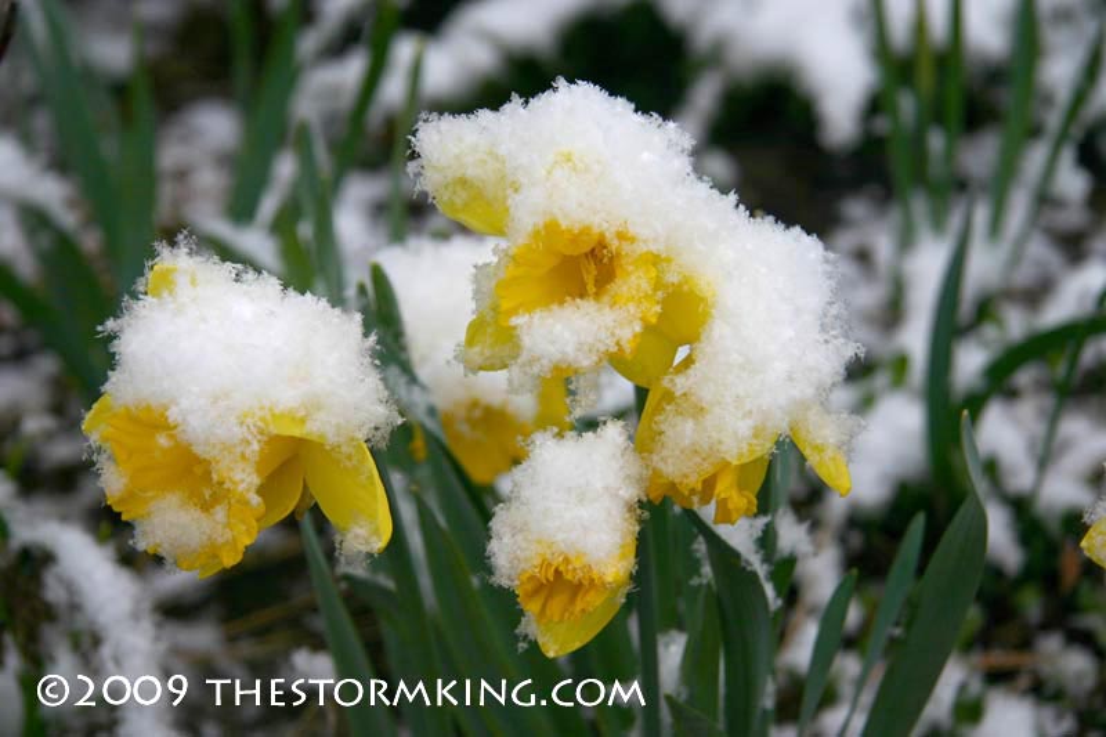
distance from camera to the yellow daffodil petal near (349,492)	399 millimeters.
